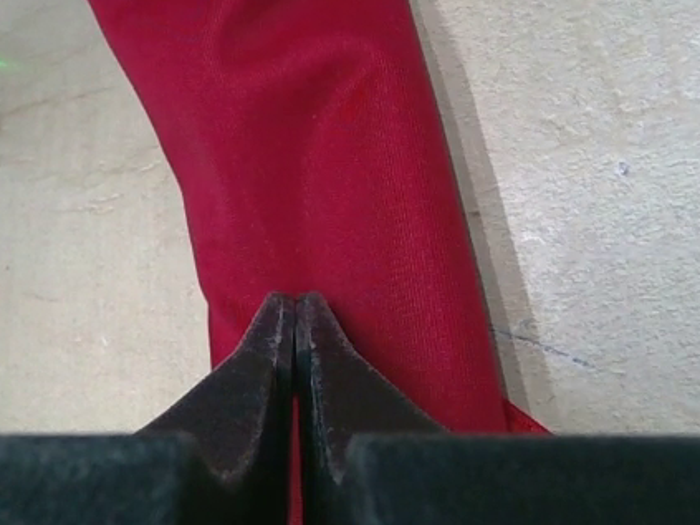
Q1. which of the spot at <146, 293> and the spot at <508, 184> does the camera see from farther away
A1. The spot at <146, 293>.

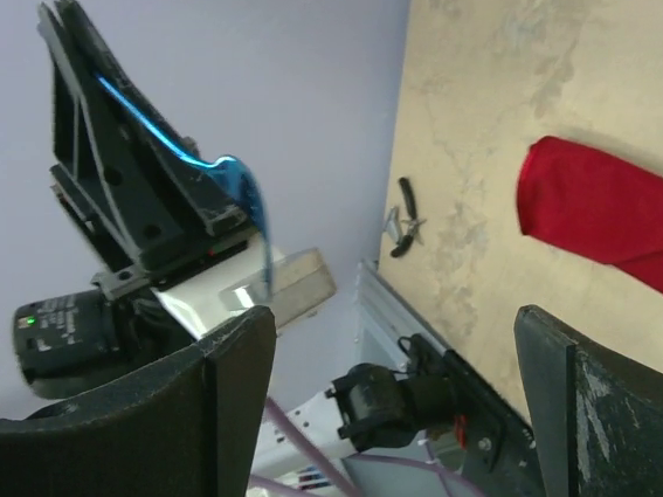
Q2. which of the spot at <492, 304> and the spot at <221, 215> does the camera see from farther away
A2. The spot at <492, 304>.

